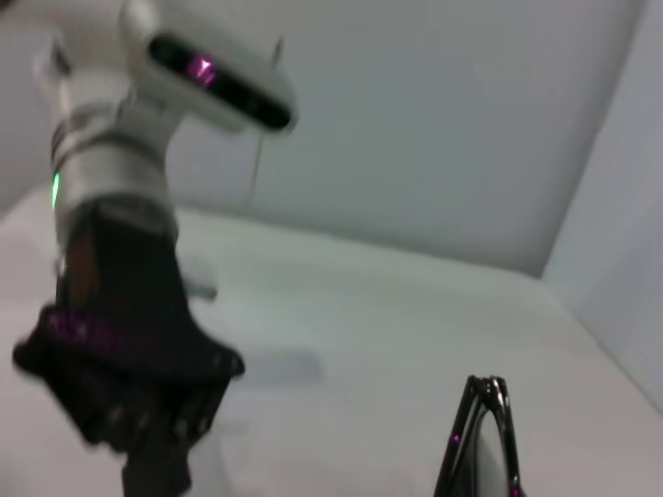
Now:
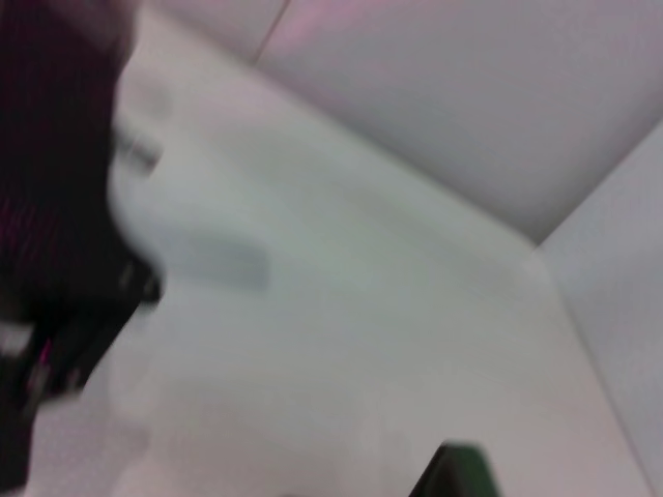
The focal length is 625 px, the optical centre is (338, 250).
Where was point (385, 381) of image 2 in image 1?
[434, 409]
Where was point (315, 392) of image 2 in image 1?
[372, 429]
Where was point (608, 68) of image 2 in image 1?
[564, 99]
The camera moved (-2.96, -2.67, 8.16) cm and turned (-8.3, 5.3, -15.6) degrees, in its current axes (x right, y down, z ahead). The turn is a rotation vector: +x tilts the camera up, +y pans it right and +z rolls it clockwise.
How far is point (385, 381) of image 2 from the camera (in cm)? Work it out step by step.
Same point in image 1: (434, 409)
Lens distortion: small
With the camera's turn undone = (434, 409) rotated by (8.3, -5.3, 15.6) degrees = (342, 327)
Disparity in y = 327 − 381 = -54 px
Pixels from centre = 327 − 250 = 77 px
Depth = (focal length × move down − pixels from centre × move ahead) ÷ disparity = (625 × (-2.67) − 77 × 8.16) ÷ (-54) = (-1668.75 − 628.32) ÷ (-54) = -2297.07 ÷ (-54) = 42.5 cm
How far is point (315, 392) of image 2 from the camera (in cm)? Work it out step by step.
Same point in image 1: (372, 429)
Lens distortion: small
With the camera's turn undone = (372, 429) rotated by (8.3, -5.3, 15.6) degrees = (279, 330)
Disparity in y = 330 − 392 = -62 px
Pixels from centre = 330 − 250 = 80 px
Depth = (focal length × move down − pixels from centre × move ahead) ÷ disparity = (625 × (-2.67) − 80 × 8.16) ÷ (-62) = (-1668.75 − 652.8) ÷ (-62) = -2321.55 ÷ (-62) = 37.4 cm
